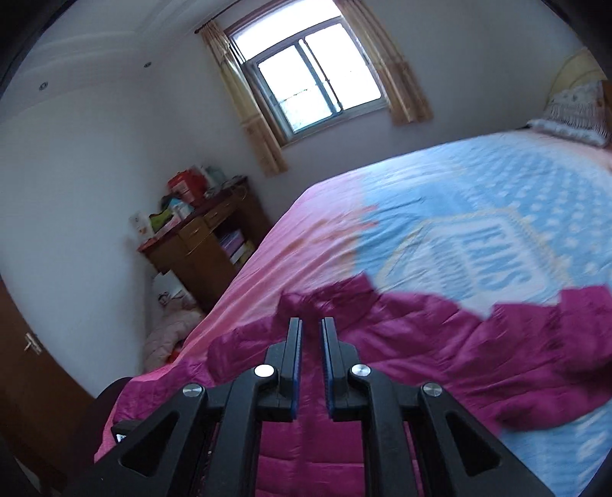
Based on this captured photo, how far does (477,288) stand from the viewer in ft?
0.957

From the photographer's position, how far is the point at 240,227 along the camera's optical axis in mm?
2093

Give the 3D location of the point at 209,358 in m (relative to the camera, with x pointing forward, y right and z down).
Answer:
(0.407, -0.186, 0.186)

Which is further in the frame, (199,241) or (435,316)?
(199,241)

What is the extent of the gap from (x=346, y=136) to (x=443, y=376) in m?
1.947

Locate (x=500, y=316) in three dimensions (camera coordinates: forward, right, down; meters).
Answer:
(0.214, 0.242, 0.066)

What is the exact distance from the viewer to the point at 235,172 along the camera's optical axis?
2156 mm

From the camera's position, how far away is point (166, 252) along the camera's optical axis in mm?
1489

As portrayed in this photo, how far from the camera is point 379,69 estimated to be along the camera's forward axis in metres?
1.293

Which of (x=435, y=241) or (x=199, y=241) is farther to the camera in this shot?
(x=199, y=241)

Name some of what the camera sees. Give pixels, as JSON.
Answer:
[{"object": "pillow", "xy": [574, 114]}]

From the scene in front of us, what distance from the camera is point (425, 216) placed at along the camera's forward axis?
0.531 m

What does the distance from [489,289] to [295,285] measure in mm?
397

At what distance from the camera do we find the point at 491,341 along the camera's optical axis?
0.201 metres

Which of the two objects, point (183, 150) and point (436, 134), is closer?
point (436, 134)

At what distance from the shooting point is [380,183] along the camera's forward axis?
891 millimetres

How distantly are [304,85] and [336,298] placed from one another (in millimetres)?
2070

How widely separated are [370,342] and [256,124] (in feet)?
6.614
